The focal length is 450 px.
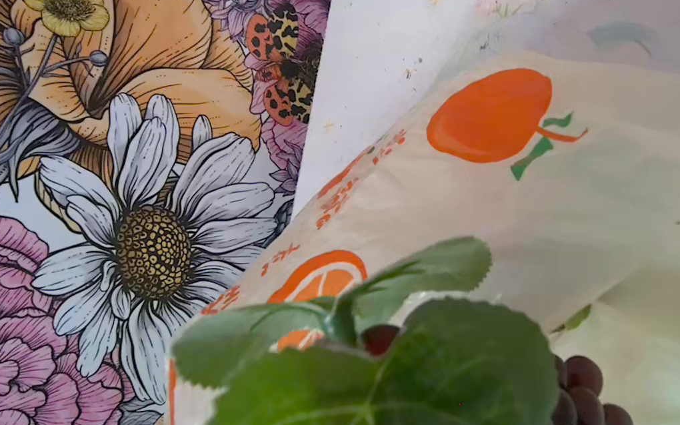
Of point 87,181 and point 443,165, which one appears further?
point 87,181

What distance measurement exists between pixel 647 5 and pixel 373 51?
1.002ft

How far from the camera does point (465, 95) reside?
0.201 metres

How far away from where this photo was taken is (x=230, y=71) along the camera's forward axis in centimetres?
61.8

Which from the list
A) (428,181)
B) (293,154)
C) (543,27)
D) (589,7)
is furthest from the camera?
(293,154)

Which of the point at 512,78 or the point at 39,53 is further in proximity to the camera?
the point at 39,53

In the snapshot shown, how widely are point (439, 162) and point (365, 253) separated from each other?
0.045 m

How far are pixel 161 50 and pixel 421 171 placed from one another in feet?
1.576

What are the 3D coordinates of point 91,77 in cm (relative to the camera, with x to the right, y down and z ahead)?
(-24.7, -13.2, 54.2)

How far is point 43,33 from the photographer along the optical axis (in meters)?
0.518

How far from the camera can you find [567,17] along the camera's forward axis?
0.320 m

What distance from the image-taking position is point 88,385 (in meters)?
0.570

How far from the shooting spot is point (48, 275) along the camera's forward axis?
541mm

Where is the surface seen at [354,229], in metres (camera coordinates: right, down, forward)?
(0.008, 0.007, 0.187)

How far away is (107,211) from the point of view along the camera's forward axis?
56.3 cm

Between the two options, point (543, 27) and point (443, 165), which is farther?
point (543, 27)

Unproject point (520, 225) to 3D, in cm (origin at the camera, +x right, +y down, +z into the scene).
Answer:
(6.1, 0.4, 14.1)

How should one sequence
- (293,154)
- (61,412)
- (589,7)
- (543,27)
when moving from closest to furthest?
(589,7)
(543,27)
(61,412)
(293,154)

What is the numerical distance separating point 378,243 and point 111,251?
471 mm

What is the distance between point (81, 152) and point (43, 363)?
0.206 meters

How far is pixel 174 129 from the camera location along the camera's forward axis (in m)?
0.590

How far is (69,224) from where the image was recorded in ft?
1.790

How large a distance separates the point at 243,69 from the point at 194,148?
116 millimetres
